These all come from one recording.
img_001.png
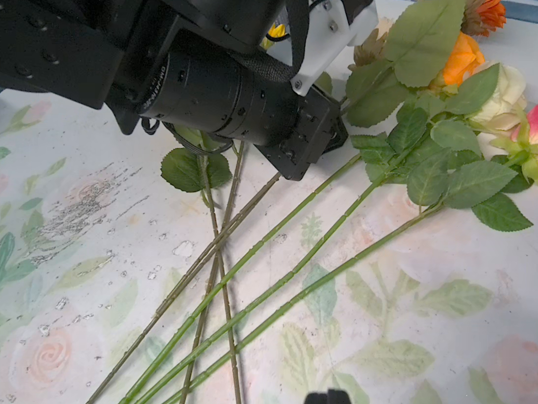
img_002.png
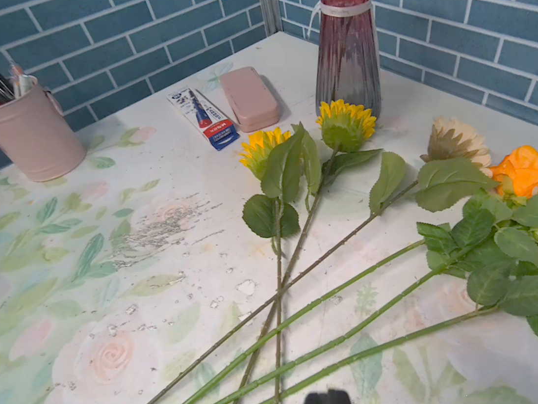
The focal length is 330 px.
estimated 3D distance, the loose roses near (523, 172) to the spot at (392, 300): 20.9 cm.
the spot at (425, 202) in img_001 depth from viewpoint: 27.0 cm.
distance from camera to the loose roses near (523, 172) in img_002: 33.6 cm.
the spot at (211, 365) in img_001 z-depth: 27.9 cm.
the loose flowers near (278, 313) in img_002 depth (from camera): 33.1 cm.
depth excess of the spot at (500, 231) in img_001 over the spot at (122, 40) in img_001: 9.6 cm.
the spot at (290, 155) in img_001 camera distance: 28.0 cm.
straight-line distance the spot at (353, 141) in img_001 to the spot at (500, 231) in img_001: 15.6 cm.
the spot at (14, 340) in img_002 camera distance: 39.4 cm.
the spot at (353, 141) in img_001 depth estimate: 32.7 cm.
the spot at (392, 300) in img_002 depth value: 30.5 cm.
